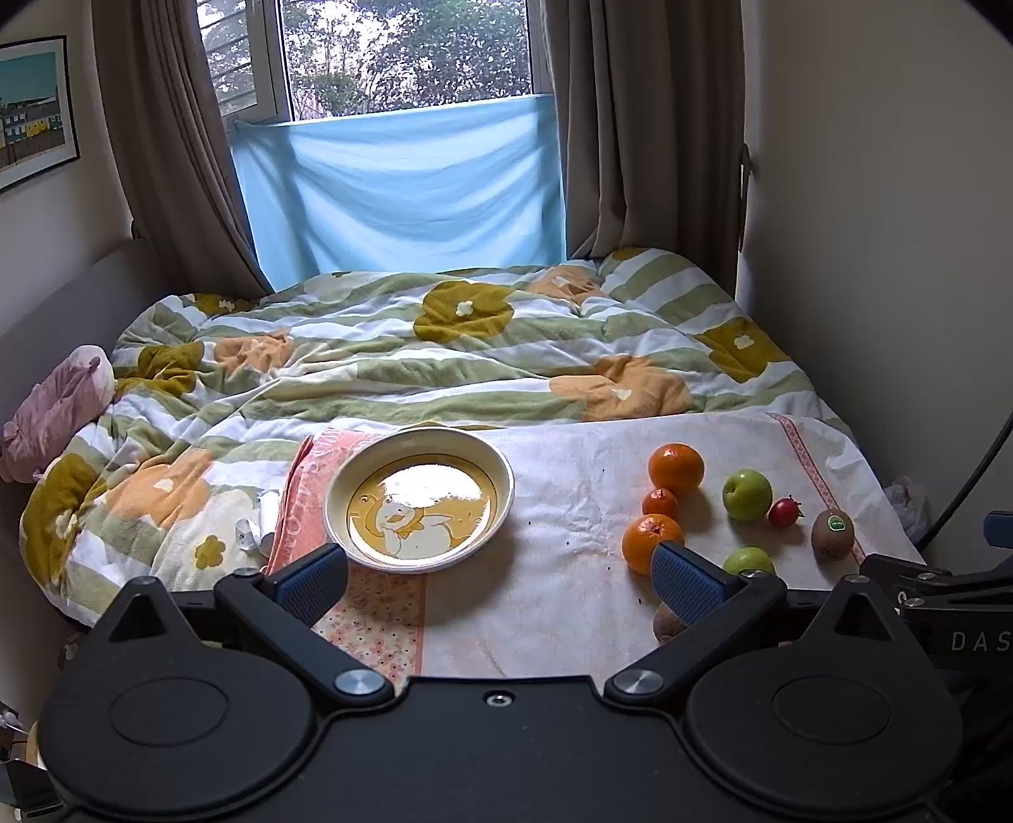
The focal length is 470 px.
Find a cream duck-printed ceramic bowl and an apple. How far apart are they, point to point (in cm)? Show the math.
Cream duck-printed ceramic bowl: at (423, 496), depth ≈ 50.1 cm
Apple: at (747, 496), depth ≈ 42.4 cm
Offset across the image ≈ 32.9 cm
Depth offset = 50.1 − 42.4 = 7.7 cm
Straight-line distance = √(offset across the image² + depth offset²) = √(32.9² + 7.7²) = 33.8 cm
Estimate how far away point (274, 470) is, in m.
0.840
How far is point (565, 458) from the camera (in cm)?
54.0
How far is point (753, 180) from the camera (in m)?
1.208
